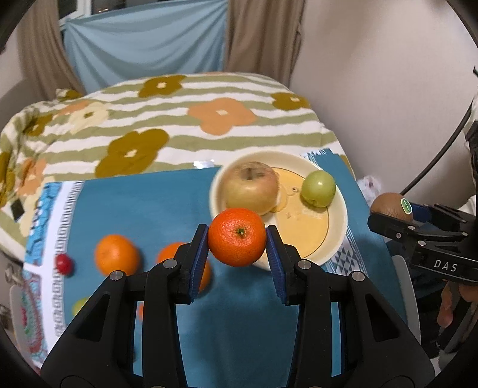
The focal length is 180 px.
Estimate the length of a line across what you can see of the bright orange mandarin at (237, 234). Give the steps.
Real size ≈ 3.8 cm
Edges: (237, 208), (237, 267)
Apparent size = 267 − 208 = 59 px
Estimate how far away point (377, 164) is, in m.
0.674
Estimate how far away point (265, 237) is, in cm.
11.1
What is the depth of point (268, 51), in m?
1.141
